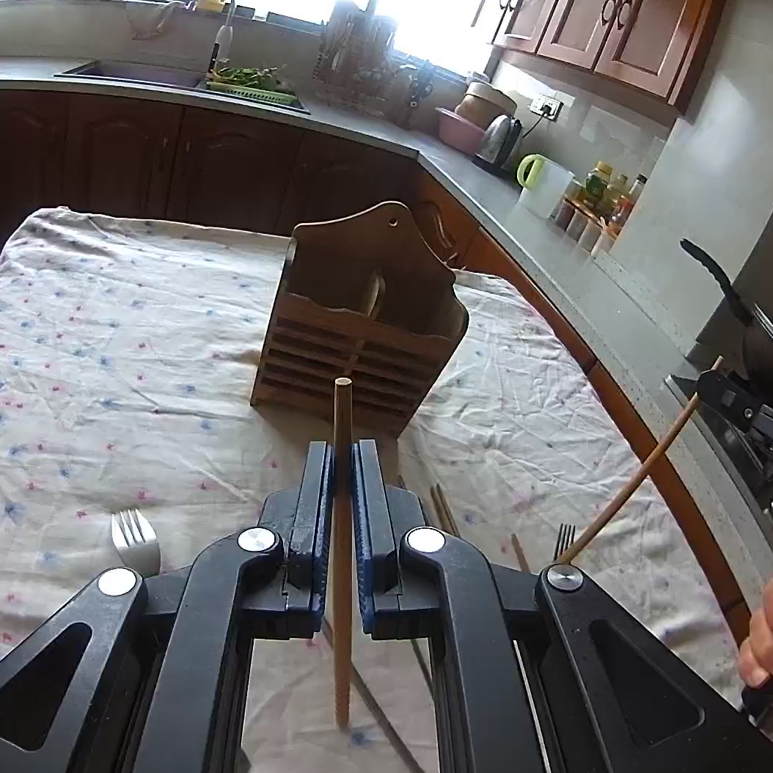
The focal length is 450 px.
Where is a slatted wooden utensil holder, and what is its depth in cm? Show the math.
Pixel: (368, 309)
Edges: (277, 291), (462, 336)
Size in pixels = sqrt((462 - 277)^2 + (336 - 291)^2) = 190 px
Physical size ≈ 14.5 cm
Depth = focal length * physical size / size in pixels = 450 * 14.5 / 190 = 34.3 cm
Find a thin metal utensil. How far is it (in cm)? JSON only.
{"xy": [136, 543], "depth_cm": 24.3}
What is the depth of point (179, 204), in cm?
128.5
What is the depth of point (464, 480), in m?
0.391
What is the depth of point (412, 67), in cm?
145.9
